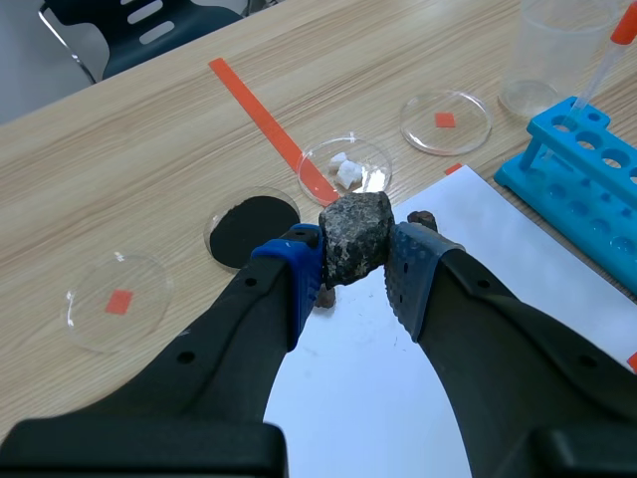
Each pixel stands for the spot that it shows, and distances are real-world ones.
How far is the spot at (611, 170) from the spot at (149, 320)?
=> 35.4 cm
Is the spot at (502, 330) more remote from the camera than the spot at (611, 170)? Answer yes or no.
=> no
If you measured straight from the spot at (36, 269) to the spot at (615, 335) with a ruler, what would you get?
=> 47.1 cm
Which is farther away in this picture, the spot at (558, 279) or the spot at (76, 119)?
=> the spot at (76, 119)
